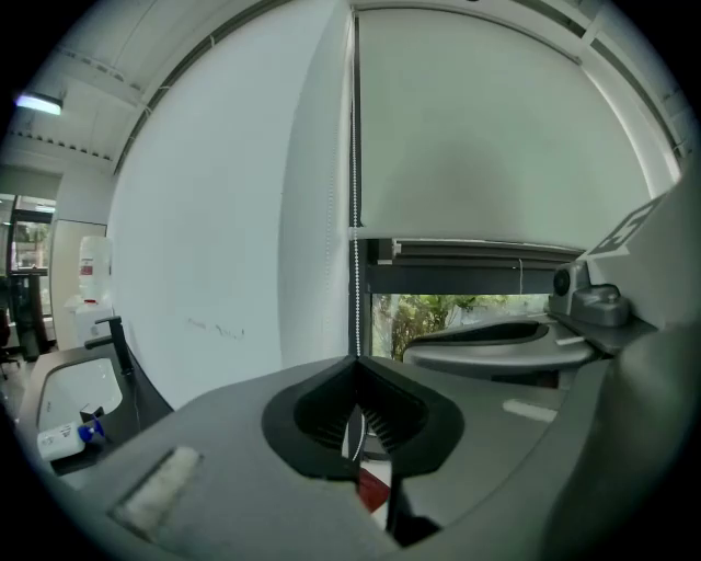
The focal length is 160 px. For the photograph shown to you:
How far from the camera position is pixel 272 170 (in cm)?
11.8

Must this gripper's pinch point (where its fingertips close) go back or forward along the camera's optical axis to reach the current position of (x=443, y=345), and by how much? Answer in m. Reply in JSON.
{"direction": "back", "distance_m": 0.027}

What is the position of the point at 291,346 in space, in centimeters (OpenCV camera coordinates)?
(-5.3, 6.1, 13.6)

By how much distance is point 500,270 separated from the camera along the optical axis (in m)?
0.308

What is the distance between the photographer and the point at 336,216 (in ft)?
0.842

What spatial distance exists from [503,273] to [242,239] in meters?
0.483

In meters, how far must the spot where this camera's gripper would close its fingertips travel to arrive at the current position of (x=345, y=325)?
0.215

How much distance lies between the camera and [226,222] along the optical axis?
0.128 metres

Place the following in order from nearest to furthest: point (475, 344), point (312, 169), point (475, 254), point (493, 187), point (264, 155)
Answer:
point (475, 344)
point (264, 155)
point (312, 169)
point (493, 187)
point (475, 254)

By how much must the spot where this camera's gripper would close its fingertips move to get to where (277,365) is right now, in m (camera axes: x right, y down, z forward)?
(-0.070, 0.020, 0.012)

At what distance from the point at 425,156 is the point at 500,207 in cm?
16.2

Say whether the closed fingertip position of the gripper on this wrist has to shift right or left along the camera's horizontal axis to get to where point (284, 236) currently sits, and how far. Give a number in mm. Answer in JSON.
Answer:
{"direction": "left", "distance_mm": 63}

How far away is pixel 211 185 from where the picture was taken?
0.442ft

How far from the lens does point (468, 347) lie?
0.071 m

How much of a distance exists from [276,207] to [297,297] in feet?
0.263

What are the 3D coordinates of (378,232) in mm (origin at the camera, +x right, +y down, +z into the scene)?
(45, -77, 272)

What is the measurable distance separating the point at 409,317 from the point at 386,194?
382 millimetres

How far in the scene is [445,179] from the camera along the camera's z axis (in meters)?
0.243

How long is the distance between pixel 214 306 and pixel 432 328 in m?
0.546

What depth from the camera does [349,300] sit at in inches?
13.41

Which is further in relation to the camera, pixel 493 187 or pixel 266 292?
pixel 493 187

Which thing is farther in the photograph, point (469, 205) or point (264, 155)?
point (469, 205)

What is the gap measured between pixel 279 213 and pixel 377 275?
0.284 m

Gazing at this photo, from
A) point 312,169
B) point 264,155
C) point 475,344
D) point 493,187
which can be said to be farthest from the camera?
point 493,187

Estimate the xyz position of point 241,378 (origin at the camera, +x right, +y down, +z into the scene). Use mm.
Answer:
(-110, 100, 132)

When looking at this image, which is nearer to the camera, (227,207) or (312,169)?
(227,207)

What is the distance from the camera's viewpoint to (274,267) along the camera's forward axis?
0.119m
